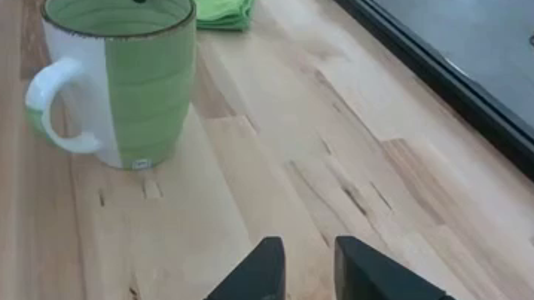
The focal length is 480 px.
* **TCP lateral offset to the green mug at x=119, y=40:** 86 mm to the left.
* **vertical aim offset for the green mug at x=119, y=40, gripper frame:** 30 mm up.
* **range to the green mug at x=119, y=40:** 255 mm.
